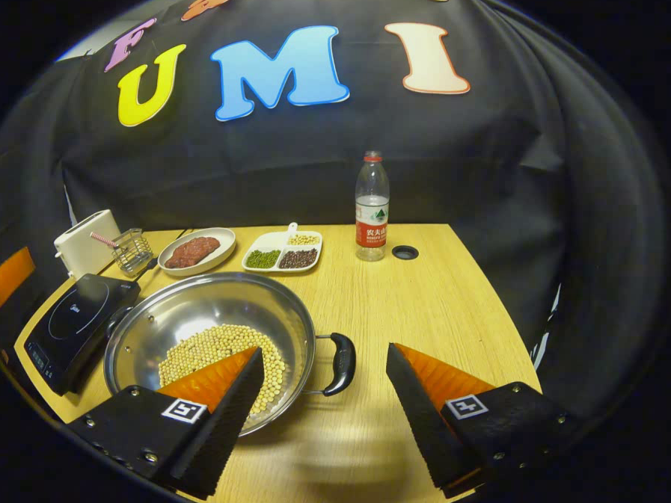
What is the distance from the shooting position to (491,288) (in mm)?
350

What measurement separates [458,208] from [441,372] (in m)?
0.558

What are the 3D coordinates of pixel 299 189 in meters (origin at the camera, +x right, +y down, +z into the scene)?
(-0.091, -0.181, 0.590)

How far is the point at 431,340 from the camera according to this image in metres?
0.279

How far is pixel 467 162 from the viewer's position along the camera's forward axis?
48.4cm

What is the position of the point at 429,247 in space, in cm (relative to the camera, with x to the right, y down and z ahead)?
(20.2, -1.1, 48.9)

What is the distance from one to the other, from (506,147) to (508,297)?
47.0 cm

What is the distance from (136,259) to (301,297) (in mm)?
474

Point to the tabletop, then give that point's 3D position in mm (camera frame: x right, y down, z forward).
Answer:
(439, 306), at (160, 95, 334)

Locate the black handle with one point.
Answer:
[340,362]

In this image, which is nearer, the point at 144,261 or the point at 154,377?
the point at 154,377

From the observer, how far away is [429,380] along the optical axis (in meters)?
0.095

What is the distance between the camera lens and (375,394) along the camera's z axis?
0.719ft

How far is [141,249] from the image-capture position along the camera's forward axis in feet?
1.609

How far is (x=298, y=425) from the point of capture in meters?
0.187

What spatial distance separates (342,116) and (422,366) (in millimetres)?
567

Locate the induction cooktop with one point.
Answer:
[80, 329]

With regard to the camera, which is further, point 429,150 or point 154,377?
point 429,150

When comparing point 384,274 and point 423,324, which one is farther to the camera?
point 384,274

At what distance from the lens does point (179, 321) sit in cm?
29.2
